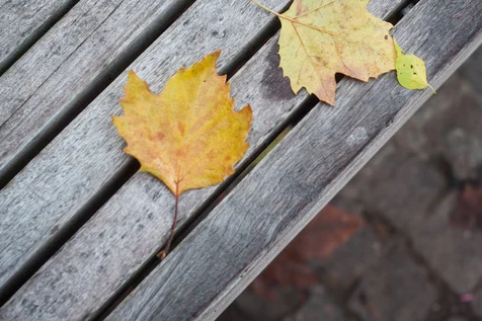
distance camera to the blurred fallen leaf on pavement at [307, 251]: 99.9 cm.
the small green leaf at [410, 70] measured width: 2.4 cm.
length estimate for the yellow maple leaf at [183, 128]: 14.8 cm.
